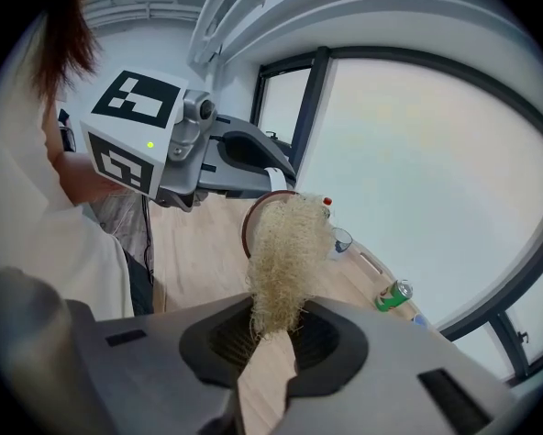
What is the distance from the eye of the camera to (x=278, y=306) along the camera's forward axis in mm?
80

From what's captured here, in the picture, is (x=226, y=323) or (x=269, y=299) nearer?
(x=226, y=323)

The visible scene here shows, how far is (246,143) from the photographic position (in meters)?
0.144

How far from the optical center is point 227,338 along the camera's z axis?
59mm

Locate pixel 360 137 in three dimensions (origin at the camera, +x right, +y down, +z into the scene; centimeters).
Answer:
(55.7, -51.8, 72.6)

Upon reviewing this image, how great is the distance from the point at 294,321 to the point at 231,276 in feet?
0.977

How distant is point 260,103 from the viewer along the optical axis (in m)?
1.406

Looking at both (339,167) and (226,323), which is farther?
(339,167)

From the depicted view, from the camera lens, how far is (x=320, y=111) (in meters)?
0.904

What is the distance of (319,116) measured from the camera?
924 mm

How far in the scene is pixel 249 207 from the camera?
60.4 cm

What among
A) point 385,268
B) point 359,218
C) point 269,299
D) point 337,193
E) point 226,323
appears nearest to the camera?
point 226,323

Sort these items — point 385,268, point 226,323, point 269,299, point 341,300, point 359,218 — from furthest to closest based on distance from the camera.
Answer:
point 359,218 > point 385,268 > point 341,300 > point 269,299 > point 226,323

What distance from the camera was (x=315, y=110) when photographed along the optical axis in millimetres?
903

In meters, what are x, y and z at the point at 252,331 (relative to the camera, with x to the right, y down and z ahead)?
(-0.014, 0.081, 0.080)

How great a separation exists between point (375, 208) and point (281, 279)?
914 mm

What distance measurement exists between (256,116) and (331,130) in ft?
3.441

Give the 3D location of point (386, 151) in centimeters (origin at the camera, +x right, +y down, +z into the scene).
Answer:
(65.5, -38.6, 61.8)

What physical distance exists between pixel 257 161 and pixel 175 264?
35.2cm

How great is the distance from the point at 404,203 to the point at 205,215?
3.260 ft

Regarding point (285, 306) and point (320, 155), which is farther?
point (320, 155)

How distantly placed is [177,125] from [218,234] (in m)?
0.393

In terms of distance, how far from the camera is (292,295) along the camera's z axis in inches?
3.23
